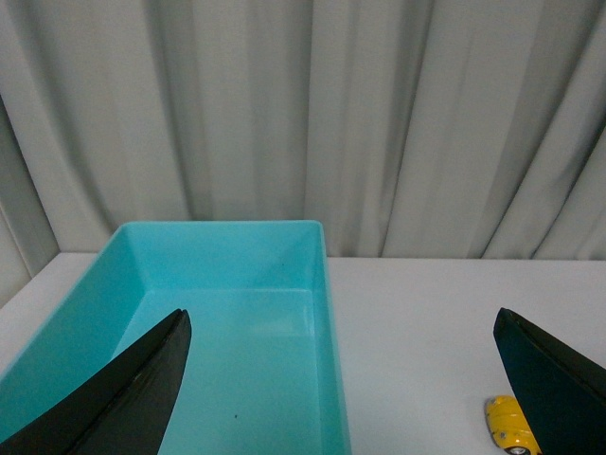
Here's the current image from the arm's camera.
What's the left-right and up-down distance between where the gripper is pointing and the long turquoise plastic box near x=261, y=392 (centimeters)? left 4.8, down 24.9
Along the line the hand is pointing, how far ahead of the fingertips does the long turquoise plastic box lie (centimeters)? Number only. 16.3
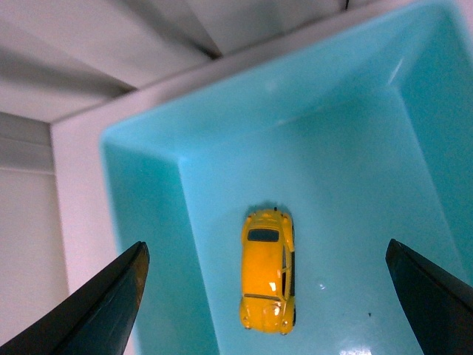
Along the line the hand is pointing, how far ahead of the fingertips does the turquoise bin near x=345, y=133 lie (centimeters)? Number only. 17.5
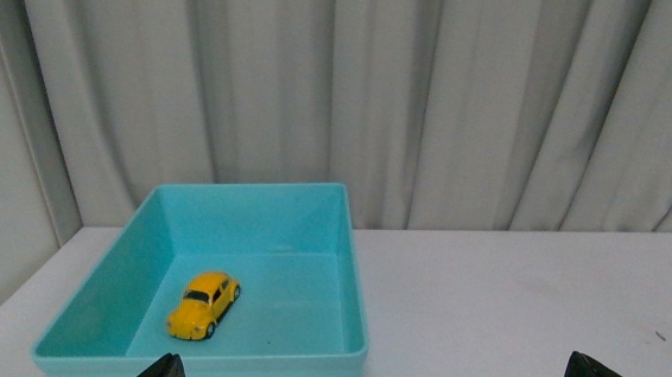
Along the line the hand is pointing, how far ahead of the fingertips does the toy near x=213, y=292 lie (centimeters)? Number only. 32.5
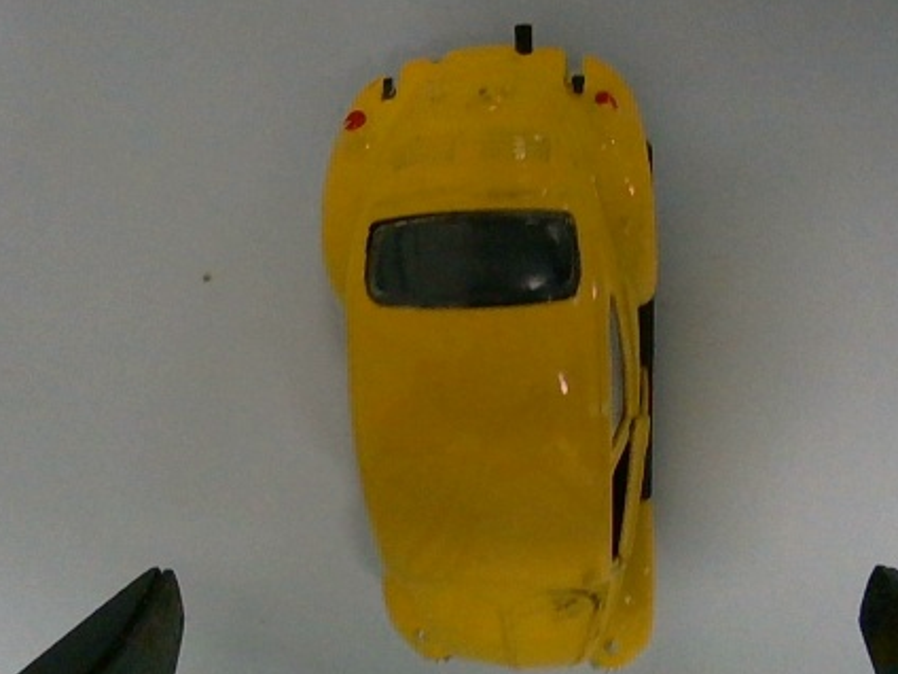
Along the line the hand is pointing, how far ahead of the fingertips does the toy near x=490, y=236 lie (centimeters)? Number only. 1.7
